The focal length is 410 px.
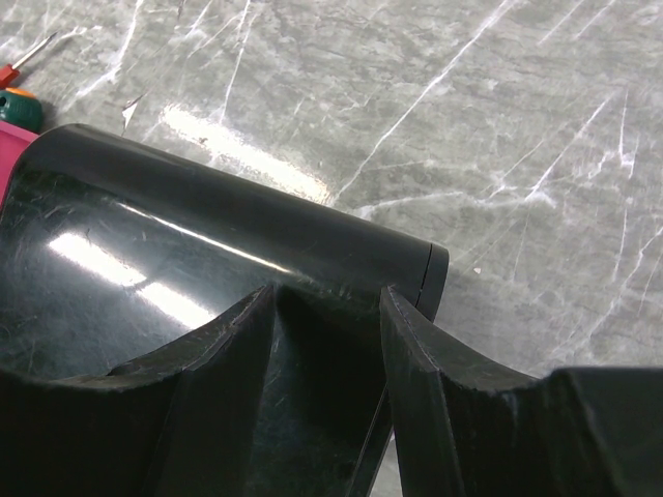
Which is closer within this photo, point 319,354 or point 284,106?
point 319,354

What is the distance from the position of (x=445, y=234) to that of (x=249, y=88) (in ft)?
0.69

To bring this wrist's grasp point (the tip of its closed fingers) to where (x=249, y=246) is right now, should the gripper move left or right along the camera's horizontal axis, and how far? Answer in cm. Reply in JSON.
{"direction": "left", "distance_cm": 3.0}

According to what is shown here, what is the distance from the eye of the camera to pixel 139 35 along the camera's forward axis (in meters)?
0.36

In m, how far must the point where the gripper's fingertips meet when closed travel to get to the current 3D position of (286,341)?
0.02

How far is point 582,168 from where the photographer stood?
316 mm

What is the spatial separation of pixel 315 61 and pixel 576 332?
0.31 metres

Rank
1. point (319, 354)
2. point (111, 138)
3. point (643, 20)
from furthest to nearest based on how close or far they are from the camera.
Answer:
point (643, 20) > point (111, 138) > point (319, 354)

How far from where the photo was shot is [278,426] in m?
0.16

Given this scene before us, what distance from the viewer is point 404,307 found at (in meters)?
0.12

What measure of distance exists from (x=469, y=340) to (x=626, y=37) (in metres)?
0.27

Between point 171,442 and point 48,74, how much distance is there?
1.451 feet

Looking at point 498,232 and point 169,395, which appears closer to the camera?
point 169,395

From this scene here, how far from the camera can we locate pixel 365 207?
1.110 feet

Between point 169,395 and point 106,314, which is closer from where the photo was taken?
point 169,395

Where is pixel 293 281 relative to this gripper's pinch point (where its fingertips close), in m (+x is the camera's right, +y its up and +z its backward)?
(-0.012, 0.005, -0.006)

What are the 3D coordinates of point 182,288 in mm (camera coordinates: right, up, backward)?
(-62, -17, -161)

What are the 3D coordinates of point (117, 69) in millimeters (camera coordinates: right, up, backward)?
(-202, 161, -367)

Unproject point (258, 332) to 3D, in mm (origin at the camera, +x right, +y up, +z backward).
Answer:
(-25, -27, -125)

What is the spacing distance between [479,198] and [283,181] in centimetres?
16.2

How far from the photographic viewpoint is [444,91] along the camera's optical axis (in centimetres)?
32.9

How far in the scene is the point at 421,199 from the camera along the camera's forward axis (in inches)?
13.08

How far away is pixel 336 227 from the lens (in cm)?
16.6

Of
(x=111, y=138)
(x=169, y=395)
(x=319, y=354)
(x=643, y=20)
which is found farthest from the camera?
(x=643, y=20)

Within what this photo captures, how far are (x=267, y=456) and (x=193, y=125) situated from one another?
29.3cm

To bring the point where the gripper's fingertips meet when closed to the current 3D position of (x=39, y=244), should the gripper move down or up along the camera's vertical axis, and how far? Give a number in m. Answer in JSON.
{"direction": "up", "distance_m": 0.019}

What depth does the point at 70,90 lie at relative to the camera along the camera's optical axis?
373 millimetres
